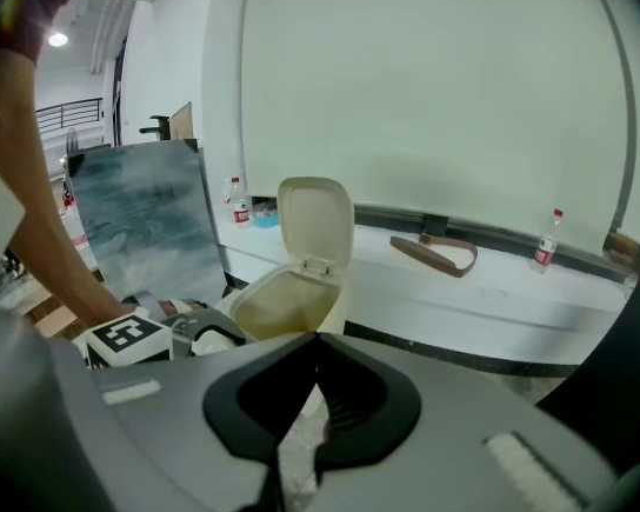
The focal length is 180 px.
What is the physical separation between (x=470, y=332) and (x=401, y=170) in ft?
1.932

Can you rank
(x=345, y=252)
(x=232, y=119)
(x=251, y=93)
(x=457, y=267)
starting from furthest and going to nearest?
1. (x=232, y=119)
2. (x=251, y=93)
3. (x=457, y=267)
4. (x=345, y=252)

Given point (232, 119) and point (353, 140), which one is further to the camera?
point (232, 119)

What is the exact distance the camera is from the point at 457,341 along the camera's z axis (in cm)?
49.6

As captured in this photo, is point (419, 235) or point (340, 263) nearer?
point (340, 263)

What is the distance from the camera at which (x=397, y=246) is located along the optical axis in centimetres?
58.2

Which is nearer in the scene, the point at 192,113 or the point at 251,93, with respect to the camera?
the point at 192,113

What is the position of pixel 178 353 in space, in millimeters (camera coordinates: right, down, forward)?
(-137, 97, 135)

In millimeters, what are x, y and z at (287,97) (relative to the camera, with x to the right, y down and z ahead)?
(-132, -645, 566)

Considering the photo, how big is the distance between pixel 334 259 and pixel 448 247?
46.4cm

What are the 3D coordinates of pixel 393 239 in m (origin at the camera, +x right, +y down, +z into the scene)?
(0.257, -0.056, 0.595)

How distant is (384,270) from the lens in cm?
50.2

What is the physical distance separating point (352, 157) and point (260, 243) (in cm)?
48.5

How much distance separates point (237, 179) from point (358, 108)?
54.7 cm

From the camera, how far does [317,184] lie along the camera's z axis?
345 mm

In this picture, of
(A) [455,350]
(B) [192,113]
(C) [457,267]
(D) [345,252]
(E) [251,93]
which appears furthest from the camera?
(E) [251,93]

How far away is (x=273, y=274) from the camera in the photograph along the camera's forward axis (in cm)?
44.4

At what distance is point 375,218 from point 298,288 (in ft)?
1.515

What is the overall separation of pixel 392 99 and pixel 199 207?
86.3 cm

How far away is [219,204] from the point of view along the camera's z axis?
756mm

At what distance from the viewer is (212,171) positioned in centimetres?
67.7

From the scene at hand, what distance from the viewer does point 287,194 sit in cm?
39.1

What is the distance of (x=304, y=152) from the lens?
0.651 metres
